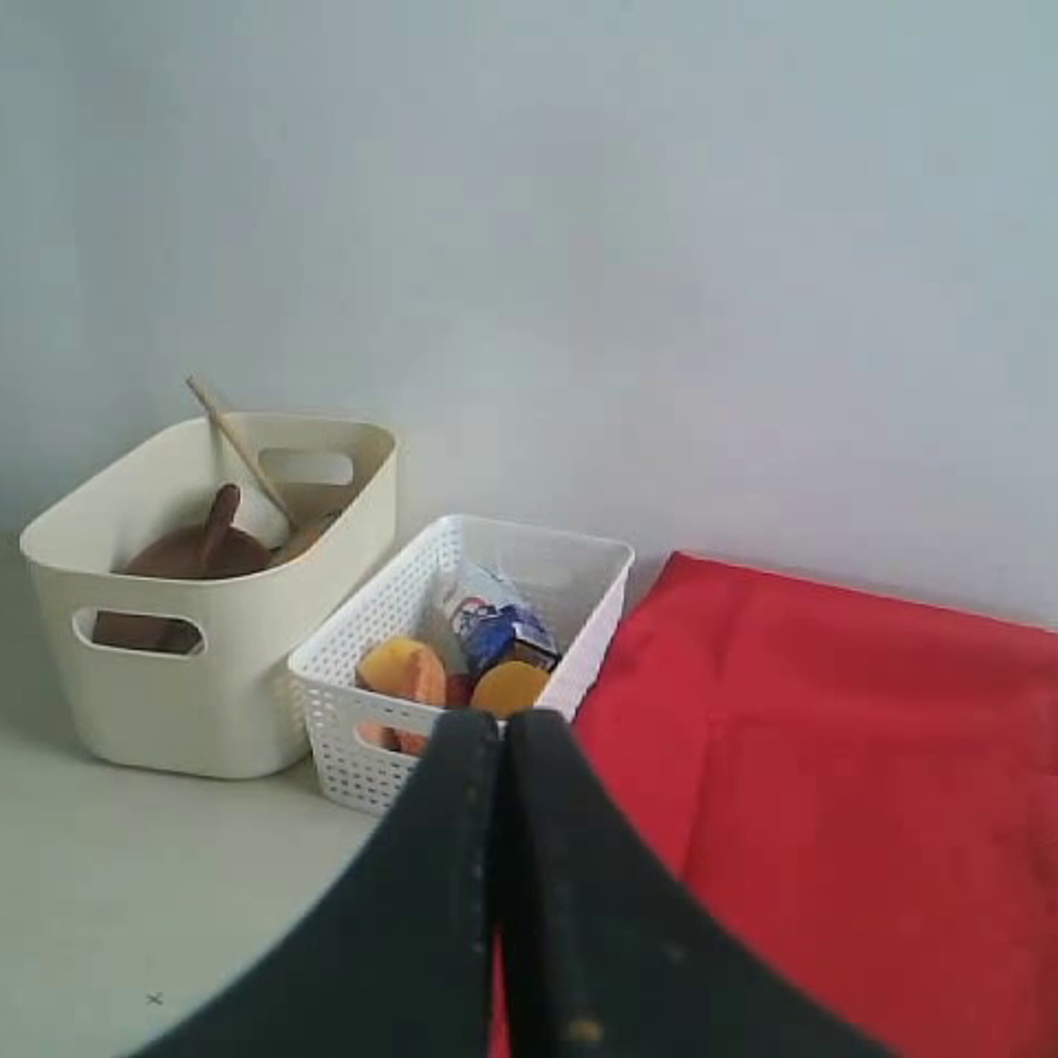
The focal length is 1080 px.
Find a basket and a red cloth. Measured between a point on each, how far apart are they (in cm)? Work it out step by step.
Basket: at (212, 710), depth: about 62.4 cm
Red cloth: at (887, 787), depth: about 61.6 cm
Gap across the image: about 38.5 cm
Depth gap = 62.4 - 61.6 = 0.8 cm
Total distance = sqrt(gap across the image^2 + depth gap^2) = sqrt(38.5^2 + 0.8^2) = 38.5 cm
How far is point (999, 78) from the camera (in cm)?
57.1
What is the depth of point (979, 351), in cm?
63.6
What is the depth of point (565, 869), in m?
0.08
